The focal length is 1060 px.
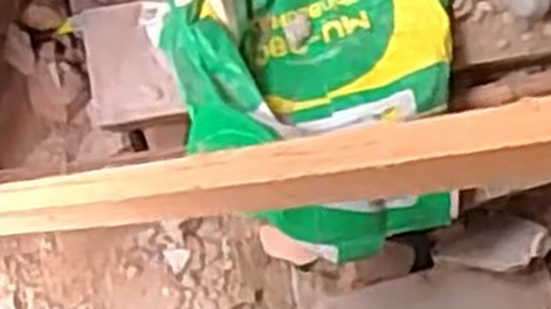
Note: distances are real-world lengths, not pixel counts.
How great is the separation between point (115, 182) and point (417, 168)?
1.105 ft

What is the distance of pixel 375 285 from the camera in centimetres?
134.8

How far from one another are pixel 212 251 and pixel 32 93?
1.006 feet

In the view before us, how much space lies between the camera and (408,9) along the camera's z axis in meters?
1.210

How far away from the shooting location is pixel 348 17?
48.59 inches

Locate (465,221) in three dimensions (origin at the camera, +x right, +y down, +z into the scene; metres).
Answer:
(0.251, 0.088, 1.384)

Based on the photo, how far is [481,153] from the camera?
705 mm

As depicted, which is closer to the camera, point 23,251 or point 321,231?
point 321,231

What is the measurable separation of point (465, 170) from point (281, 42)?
0.541m

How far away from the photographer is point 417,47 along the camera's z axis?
118.3 cm

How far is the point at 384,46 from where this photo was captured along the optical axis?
1.197 meters

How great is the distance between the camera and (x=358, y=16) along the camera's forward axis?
123.2 cm

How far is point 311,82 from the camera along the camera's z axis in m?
1.200

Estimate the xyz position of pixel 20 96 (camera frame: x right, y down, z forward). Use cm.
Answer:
(-32.8, -7.5, 138.7)

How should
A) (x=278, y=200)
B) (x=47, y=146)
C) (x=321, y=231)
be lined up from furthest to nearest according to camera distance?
(x=47, y=146)
(x=321, y=231)
(x=278, y=200)

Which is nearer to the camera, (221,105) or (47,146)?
(221,105)

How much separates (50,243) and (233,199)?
62.9 cm

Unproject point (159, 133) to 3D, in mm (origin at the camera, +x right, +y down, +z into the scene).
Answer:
(-144, -26, 1329)

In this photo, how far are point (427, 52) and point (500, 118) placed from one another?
49.2 cm

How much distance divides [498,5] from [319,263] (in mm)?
403

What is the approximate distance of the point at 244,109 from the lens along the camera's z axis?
1158mm

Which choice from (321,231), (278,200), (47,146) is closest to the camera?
(278,200)

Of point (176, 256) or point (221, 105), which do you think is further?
point (176, 256)
